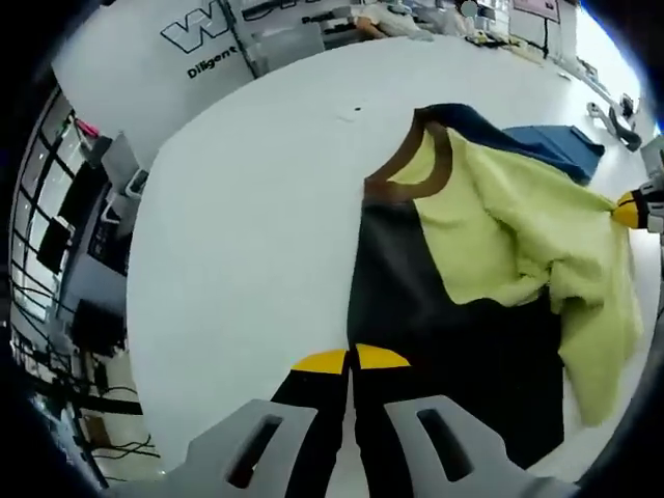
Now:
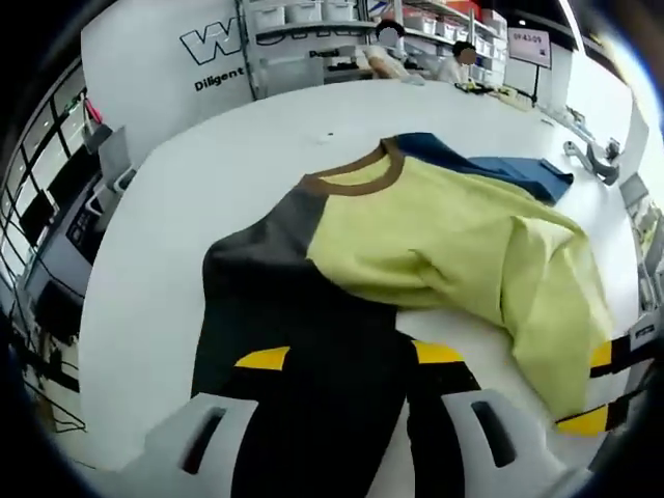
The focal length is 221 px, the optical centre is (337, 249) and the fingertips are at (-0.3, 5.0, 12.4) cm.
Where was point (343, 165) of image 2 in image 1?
[394, 155]
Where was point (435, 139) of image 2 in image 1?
[470, 111]
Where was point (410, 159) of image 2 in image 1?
[454, 136]
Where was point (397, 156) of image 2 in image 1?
[439, 131]
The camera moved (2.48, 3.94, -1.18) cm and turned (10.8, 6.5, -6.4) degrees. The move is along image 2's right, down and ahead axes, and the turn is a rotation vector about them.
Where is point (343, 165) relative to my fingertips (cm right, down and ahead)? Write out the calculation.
Match in image 1: (394, 155)
Lens distortion: too large to triangulate
Estimated depth ≈ 26.1 cm
Right of the camera ≈ 0.8 cm
Down from the camera ≈ -10.4 cm
Offset = (right, down, depth) − fingertips = (0.8, -10.4, 26.1) − (-0.3, 5.0, 12.4) = (1.1, -15.4, 13.7) cm
Is that point where the fingertips would close? no
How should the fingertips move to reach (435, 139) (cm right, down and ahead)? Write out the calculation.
Match in image 1: (470, 111)
Lens distortion: too large to triangulate
Estimated depth ≈ 23.5 cm
Right of the camera ≈ 12.4 cm
Down from the camera ≈ -13.9 cm
Offset = (right, down, depth) − fingertips = (12.4, -13.9, 23.5) − (-0.3, 5.0, 12.4) = (12.7, -18.9, 11.1) cm
Is that point where the fingertips would close? no
